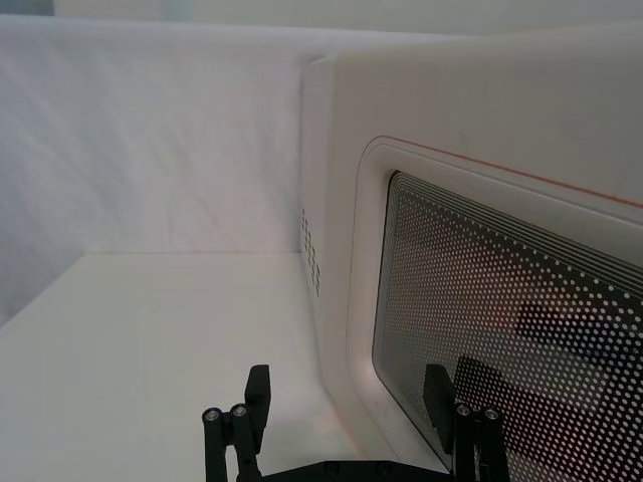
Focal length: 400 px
How far are the spot at pixel (16, 154) and the spot at pixel (24, 425) from each other in centimetres? Roughly is fine. -> 35
How far are the spot at pixel (196, 114) and the spot at pixel (123, 359) from each other in centimetres? Roughly is fine. -> 29
How far are the spot at pixel (146, 26) and the spot at pixel (298, 413) from each other in centimetres? Roughly is fine. -> 43
depth of the spot at pixel (146, 26)
[centimetres] Roughly is fine. -> 44
How far into the scene is the spot at pixel (196, 114), counting from the camera in centimetres? Roughly is fine. -> 48
i need the depth for the spot at pixel (123, 359)
[centimetres] Roughly is fine. -> 34
